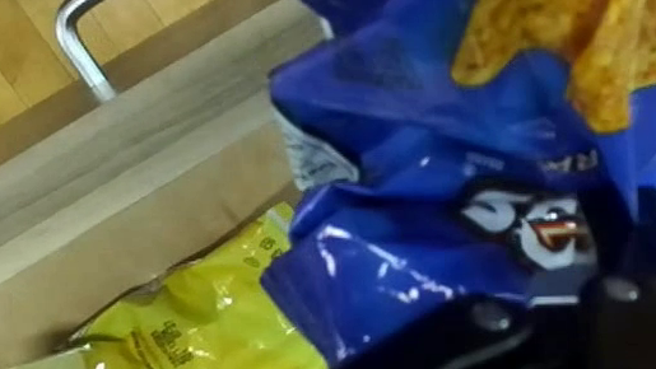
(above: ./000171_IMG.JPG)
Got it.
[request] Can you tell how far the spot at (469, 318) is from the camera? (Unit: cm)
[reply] 11.9 cm.
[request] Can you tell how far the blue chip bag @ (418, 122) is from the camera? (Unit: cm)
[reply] 14.9 cm.
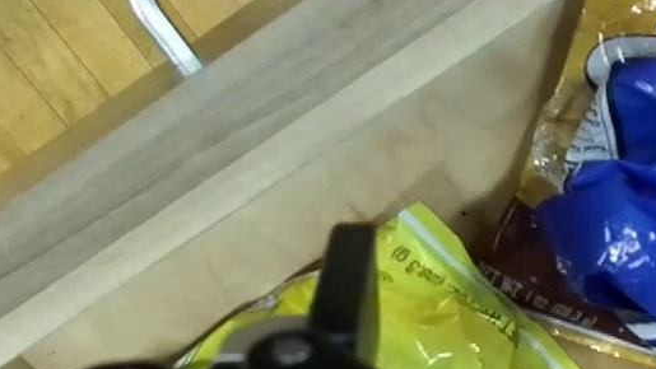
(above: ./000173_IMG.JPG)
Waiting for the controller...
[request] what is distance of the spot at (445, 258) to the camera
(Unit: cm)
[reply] 27.8 cm.
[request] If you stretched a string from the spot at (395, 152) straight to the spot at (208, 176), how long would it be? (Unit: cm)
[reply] 11.6 cm.
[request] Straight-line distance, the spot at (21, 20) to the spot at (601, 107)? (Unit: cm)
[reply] 86.8 cm.
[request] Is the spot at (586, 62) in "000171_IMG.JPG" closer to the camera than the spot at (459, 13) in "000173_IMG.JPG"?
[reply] Yes.
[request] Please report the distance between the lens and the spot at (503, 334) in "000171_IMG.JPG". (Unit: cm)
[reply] 11.7 cm.
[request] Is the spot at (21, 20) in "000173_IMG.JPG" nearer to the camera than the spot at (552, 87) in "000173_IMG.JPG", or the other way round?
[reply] The spot at (552, 87) in "000173_IMG.JPG".
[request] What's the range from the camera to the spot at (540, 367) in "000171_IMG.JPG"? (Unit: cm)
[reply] 12.1 cm.
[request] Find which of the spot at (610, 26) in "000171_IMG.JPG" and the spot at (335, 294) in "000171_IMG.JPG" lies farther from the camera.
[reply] The spot at (335, 294) in "000171_IMG.JPG".
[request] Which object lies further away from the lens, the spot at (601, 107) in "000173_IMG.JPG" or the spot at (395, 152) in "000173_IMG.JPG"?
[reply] The spot at (395, 152) in "000173_IMG.JPG".
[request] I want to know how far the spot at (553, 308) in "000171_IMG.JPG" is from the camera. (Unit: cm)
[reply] 13.1 cm.
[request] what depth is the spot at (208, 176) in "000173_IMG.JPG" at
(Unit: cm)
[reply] 20.8 cm.
